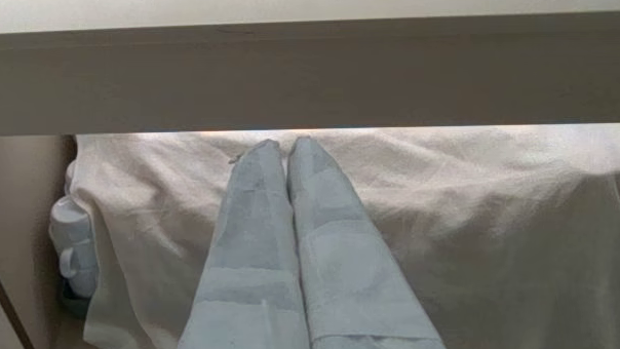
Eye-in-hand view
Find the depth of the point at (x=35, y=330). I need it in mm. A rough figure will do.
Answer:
The depth is 773 millimeters.
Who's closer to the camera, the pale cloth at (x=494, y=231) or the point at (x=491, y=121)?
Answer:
the point at (x=491, y=121)
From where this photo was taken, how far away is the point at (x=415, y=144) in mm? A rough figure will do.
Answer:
The camera is 818 millimeters from the point at (x=415, y=144).
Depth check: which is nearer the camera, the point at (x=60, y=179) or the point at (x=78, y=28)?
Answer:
I'd say the point at (x=78, y=28).
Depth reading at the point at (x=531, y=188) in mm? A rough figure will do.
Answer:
The camera is 777 millimeters from the point at (x=531, y=188).
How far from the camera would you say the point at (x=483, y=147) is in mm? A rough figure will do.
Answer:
Its depth is about 822 millimeters.
